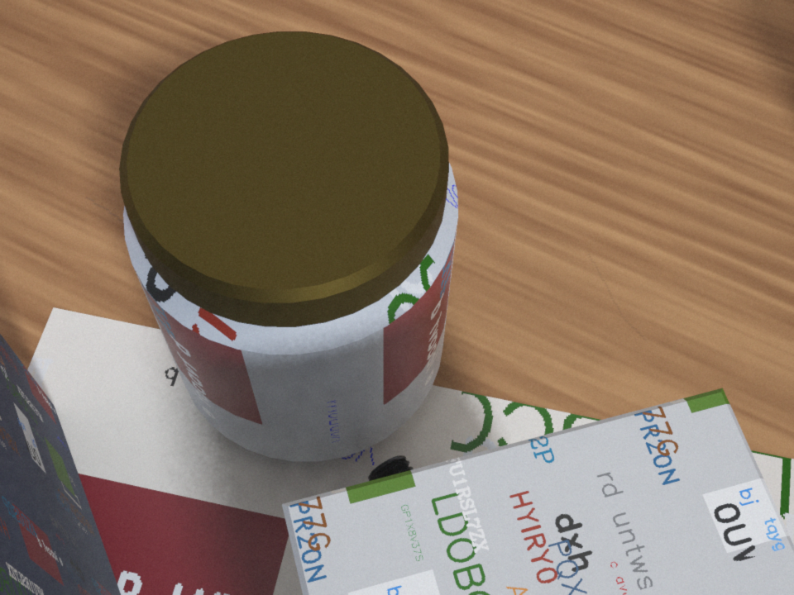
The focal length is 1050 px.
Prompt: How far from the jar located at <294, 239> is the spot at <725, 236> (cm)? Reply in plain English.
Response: ~16.8 centimetres

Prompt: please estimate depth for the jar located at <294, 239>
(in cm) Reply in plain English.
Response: I'd say 21.3 centimetres.

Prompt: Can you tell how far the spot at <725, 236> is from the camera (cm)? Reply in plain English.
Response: It's roughly 32.8 centimetres from the lens.

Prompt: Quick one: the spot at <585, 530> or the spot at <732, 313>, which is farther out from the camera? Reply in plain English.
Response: the spot at <732, 313>

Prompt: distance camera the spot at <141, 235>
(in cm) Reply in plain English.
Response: Looks like 21.5 centimetres.

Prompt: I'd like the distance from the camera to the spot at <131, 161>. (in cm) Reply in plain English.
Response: I'd say 22.2 centimetres.

